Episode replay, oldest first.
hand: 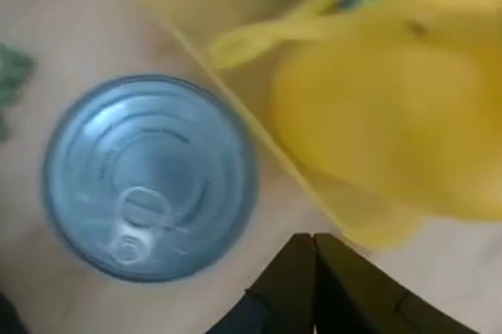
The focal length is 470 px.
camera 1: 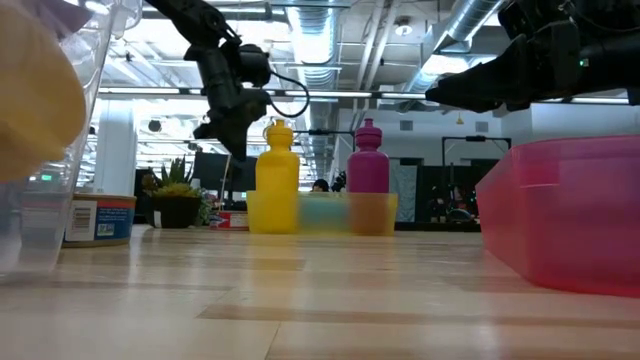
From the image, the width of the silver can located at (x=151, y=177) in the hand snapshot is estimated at 8.4 centimeters.
